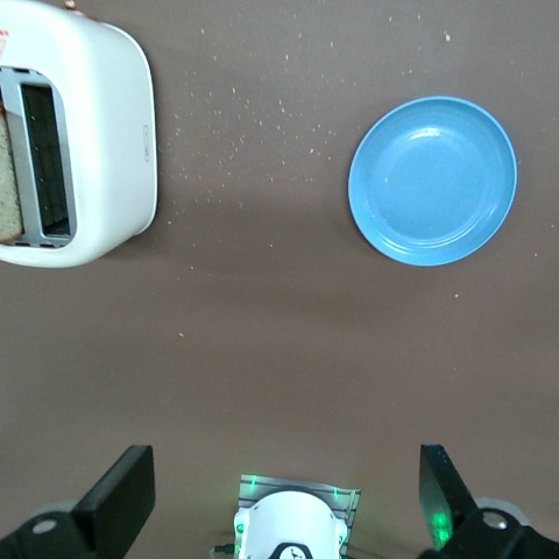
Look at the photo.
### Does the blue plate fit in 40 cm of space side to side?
yes

